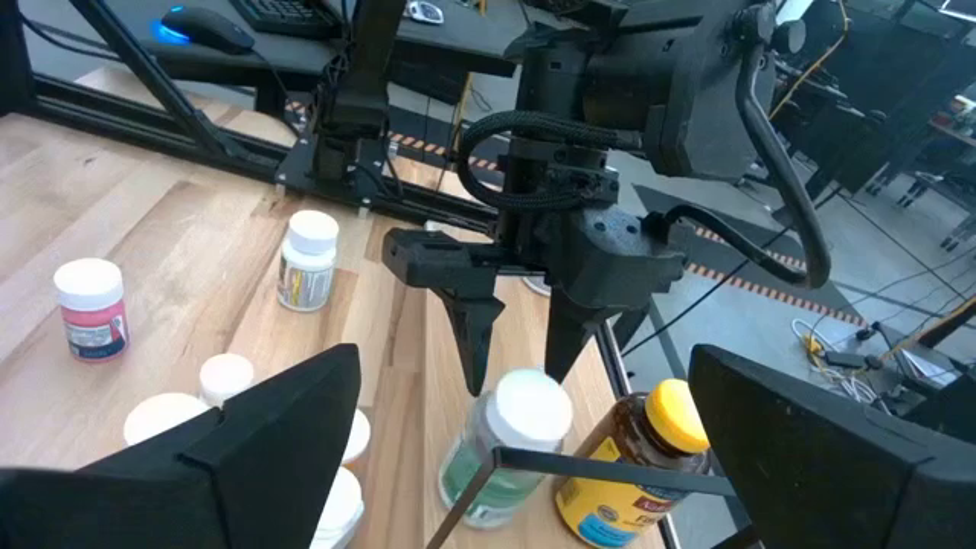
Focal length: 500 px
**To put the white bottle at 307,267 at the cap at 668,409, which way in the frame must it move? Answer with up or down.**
down

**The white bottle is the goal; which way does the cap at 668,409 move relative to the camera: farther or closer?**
farther

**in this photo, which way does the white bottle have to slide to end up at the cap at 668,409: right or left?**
right

